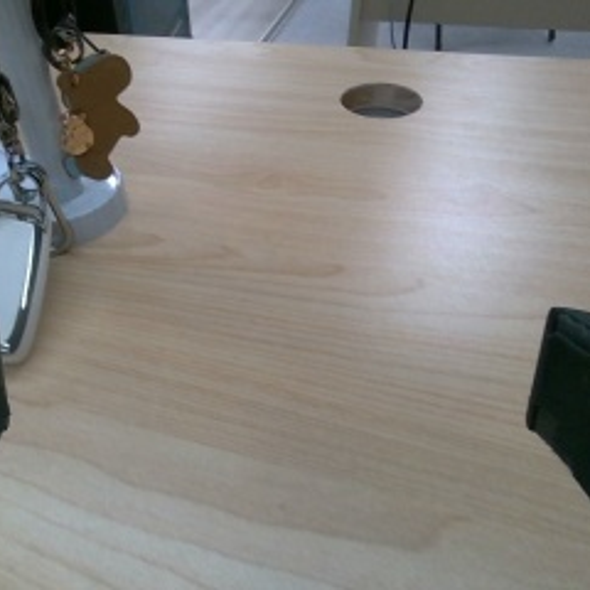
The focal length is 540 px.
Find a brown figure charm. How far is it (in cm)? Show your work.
Position in the image: (92, 82)
Opposite edges: (94, 55), (104, 178)
Size in the image = sqrt((104 - 94)^2 + (178 - 55)^2) = 123 px
Real size ≈ 5.5 cm
Distance = focal length * real size / size in the image = 540 * 5.5 / 123 = 24.1 cm
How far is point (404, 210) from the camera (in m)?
0.251
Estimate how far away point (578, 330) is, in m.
0.077
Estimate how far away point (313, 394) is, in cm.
18.2
